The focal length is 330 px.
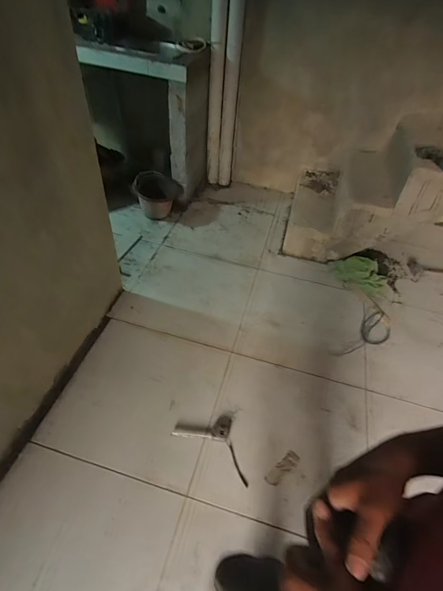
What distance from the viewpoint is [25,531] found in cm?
108.4

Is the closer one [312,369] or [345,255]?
[312,369]

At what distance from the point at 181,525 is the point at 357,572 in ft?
3.249

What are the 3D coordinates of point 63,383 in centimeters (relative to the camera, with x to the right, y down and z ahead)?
(-66.5, 37.1, 139.3)

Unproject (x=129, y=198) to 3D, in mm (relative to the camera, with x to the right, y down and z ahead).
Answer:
(-761, -799, 2732)

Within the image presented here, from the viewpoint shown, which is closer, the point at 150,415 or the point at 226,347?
the point at 150,415

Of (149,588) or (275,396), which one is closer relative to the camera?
(149,588)

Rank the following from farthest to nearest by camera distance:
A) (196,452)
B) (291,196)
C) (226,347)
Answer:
1. (291,196)
2. (226,347)
3. (196,452)

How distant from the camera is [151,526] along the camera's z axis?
1.106 metres

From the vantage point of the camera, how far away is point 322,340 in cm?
170.9

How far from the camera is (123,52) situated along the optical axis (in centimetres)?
200.0

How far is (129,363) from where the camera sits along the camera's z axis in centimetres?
150.2

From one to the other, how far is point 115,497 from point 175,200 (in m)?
1.969

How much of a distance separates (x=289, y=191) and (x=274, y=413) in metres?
1.974

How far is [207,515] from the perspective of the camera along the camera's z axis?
1.133 metres

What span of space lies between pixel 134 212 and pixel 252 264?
1.007 metres

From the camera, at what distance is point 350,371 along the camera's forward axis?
5.213ft

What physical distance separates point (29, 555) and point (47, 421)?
424 mm

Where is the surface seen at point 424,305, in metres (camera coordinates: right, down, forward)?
(1.199, 0.056, 1.954)

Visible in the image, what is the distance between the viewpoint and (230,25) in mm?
2238

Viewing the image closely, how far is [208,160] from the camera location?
8.899 feet

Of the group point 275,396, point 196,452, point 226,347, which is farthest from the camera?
point 226,347

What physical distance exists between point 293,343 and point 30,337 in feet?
3.828
